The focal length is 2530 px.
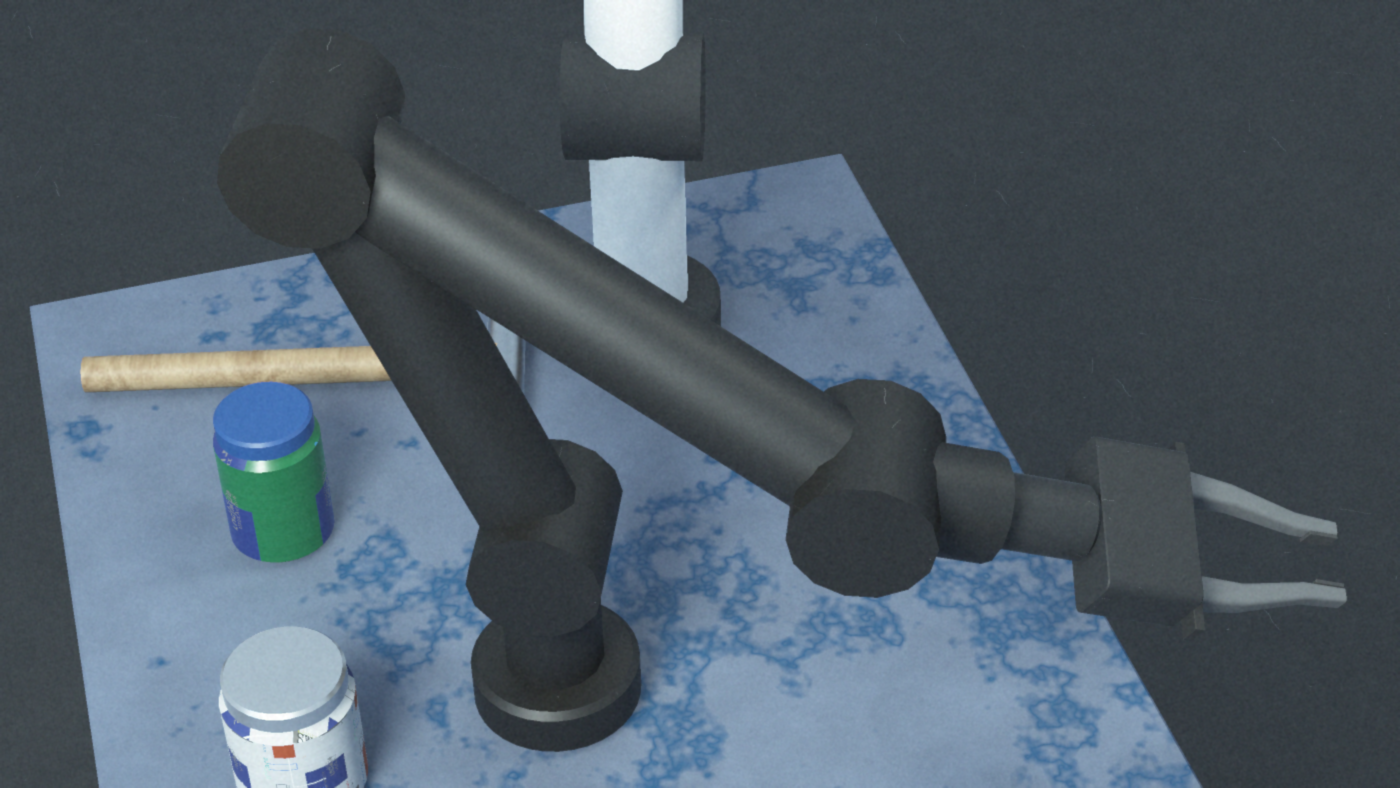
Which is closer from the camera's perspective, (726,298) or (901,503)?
(901,503)

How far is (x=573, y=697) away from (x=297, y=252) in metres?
1.61

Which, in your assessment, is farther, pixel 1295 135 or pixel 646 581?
pixel 1295 135

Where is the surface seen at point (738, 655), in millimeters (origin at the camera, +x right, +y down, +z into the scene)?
(24, 161, 1559)

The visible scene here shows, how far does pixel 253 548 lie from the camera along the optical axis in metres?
1.61

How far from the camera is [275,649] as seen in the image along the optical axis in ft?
4.72

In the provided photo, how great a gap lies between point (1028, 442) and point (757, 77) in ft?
2.49

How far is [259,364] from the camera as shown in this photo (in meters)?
1.74

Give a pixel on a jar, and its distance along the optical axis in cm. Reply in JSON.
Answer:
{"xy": [272, 472], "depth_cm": 156.7}

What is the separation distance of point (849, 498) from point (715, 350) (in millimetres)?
101

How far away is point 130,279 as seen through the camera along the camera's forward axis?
297.4cm

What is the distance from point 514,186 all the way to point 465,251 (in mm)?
1850

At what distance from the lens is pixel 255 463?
1566 mm

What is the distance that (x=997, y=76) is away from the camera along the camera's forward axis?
325.8 cm

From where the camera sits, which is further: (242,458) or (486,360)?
(242,458)

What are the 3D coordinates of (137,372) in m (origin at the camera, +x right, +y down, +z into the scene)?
(-0.387, -0.015, 1.738)

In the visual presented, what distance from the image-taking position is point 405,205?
49.49 inches

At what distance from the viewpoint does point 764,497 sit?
5.460 ft
